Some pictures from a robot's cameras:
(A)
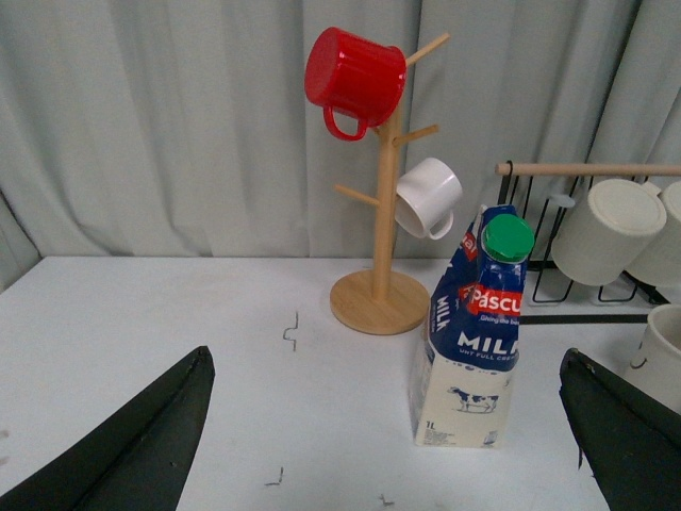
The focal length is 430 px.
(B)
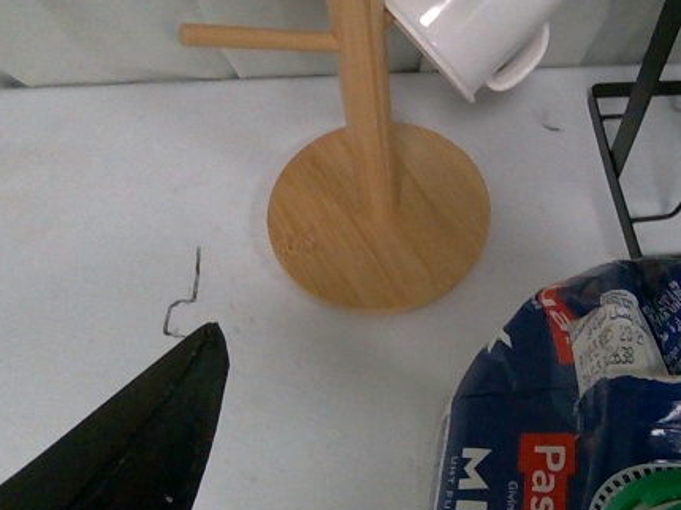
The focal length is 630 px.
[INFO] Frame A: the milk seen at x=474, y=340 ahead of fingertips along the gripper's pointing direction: 0.15 metres
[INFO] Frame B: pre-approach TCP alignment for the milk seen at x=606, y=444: right 0.02 metres / down 0.02 metres
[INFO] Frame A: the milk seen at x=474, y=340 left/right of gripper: right
